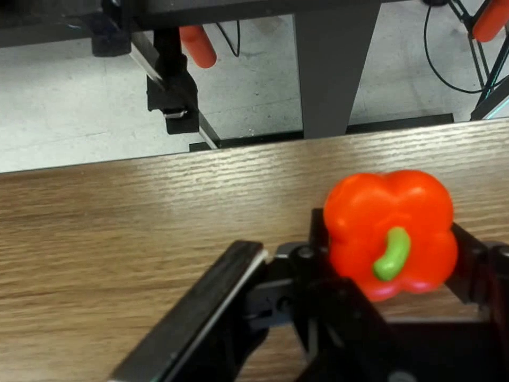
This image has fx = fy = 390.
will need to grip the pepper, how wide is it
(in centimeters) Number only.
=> 4.4
